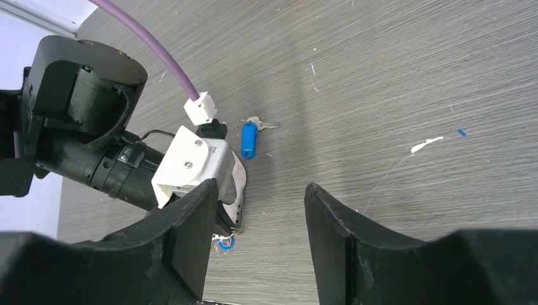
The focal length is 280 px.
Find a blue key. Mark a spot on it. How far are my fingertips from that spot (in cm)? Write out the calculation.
Where the fingertips would meet: at (260, 189), depth ≈ 14.9 cm
Blue key: at (249, 127), depth ≈ 35.8 cm
Forward = object depth - fingertip depth = 35.8 - 14.9 = 20.9 cm
Right of the fingertips ≈ -1.8 cm
Down from the fingertips ≈ -5.5 cm
Straight-line distance = sqrt(forward^2 + right^2 + down^2) = sqrt(20.9^2 + (-1.8)^2 + (-5.5)^2) = 21.7 cm
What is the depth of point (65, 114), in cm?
20.2
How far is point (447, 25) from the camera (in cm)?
24.9
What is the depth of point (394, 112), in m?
0.264
